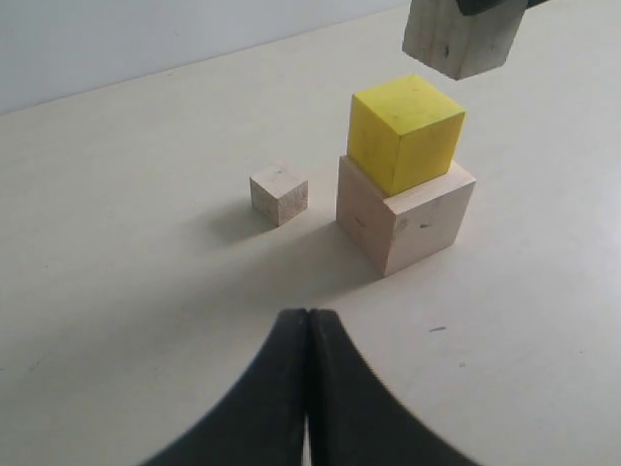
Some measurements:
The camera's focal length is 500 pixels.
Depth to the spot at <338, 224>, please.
47.3 centimeters.
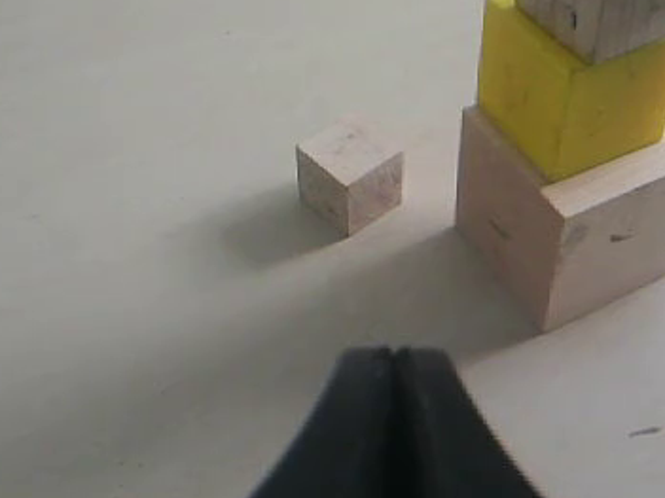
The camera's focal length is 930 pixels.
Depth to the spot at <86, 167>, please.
52.4 centimeters.
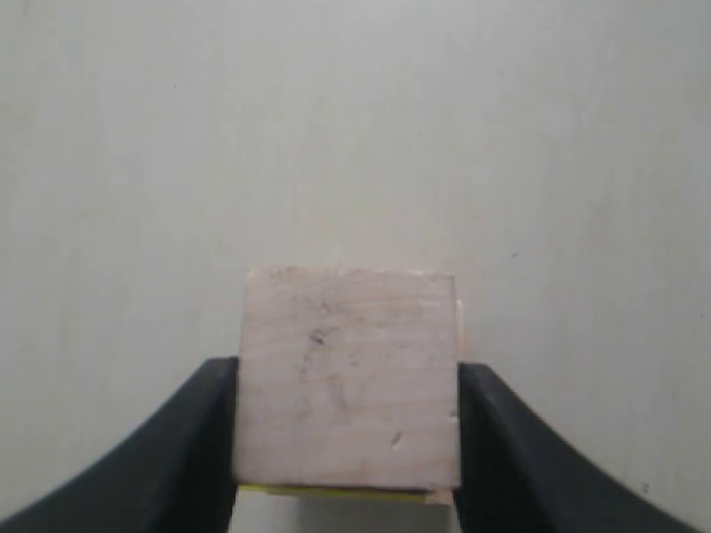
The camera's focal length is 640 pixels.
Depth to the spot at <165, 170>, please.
38.8 centimeters.
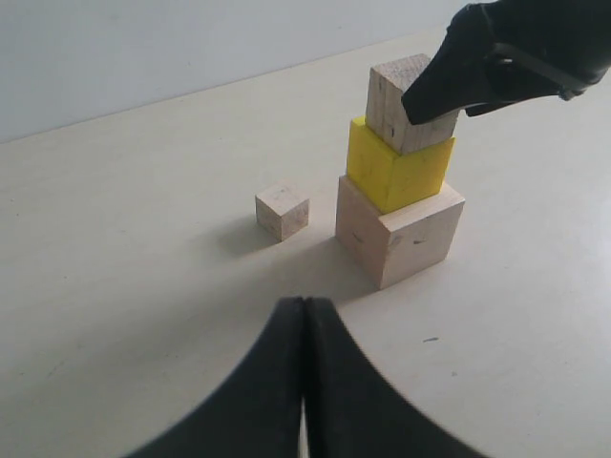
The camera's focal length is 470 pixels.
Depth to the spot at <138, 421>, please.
35.1 centimeters.
